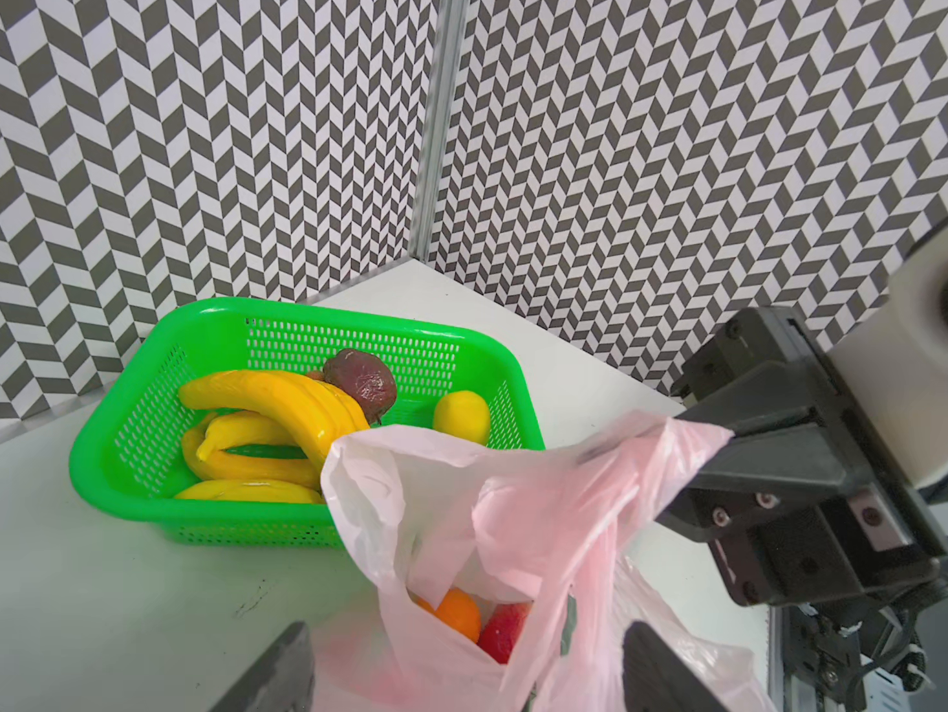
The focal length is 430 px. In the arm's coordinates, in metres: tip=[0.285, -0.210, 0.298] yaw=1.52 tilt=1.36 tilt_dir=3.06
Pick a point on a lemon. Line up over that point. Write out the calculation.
Lemon: at (462, 411)
Spot straight below the gripper: below the image
Offset right in the image ≈ 0.049 m
Offset up in the image ≈ 0.325 m
Image right, in the arm's axes = (cos(yaw), sin(yaw)) = (cos(1.52), sin(1.52)) = (0.051, 0.999)
Image up, in the arm's axes = (-sin(yaw), cos(yaw)) = (-0.999, 0.051)
Move = offset right × image right + offset up × image up = 0.049 × (0.051, 0.999) + 0.325 × (-0.999, 0.051) = (-0.322, 0.066) m
Goal = tip + move = (0.285, -0.210) + (-0.322, 0.066) = (-0.037, -0.144) m
Distance to move = √((-0.322)² + 0.066²) = 0.329 m
Lined up already (within 0.02 m)? 0.329 ≥ 0.02, so no
